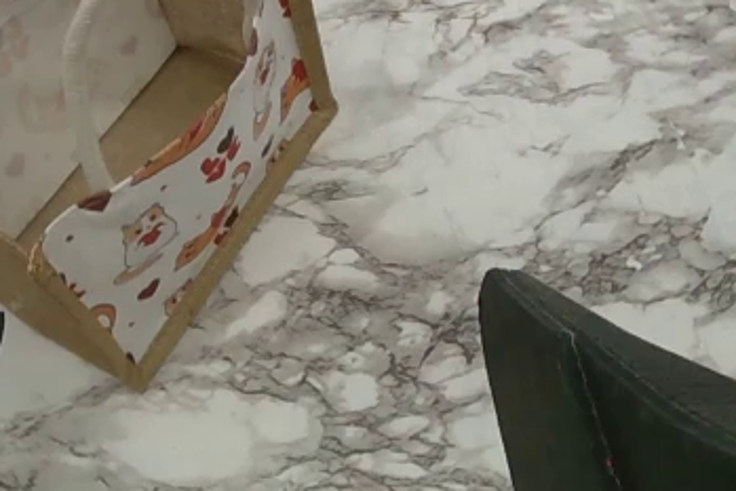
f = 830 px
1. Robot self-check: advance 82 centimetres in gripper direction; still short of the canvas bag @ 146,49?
No.
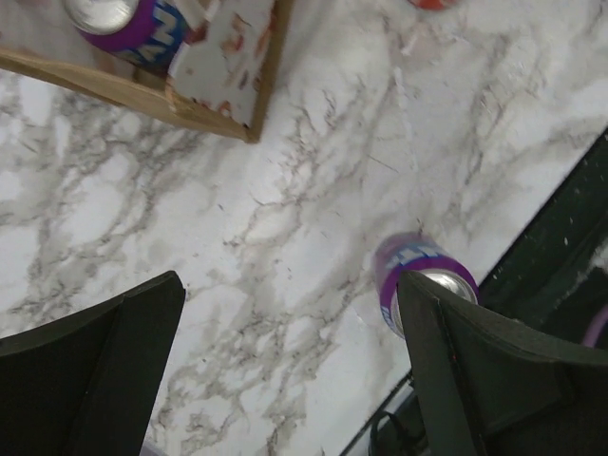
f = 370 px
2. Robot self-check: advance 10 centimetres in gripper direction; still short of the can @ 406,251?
No.
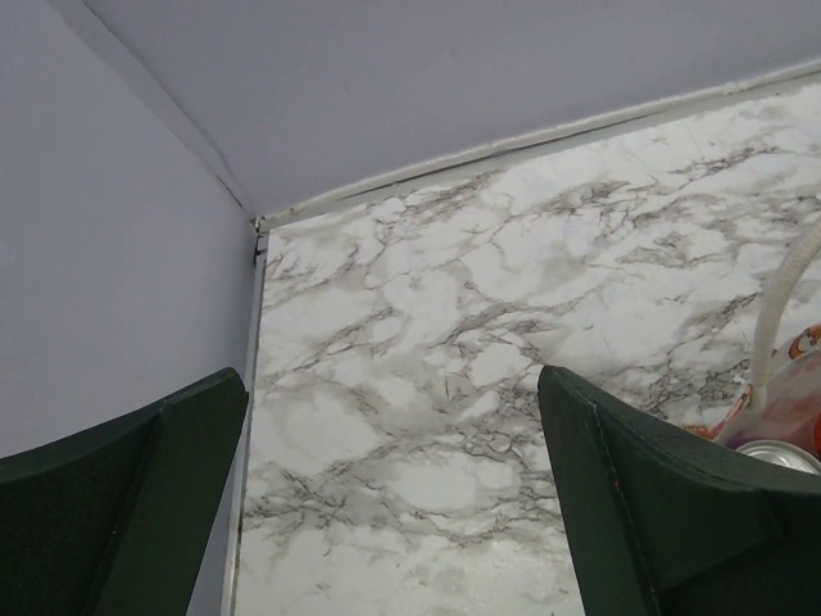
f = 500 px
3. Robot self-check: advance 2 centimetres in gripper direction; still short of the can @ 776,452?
Yes.
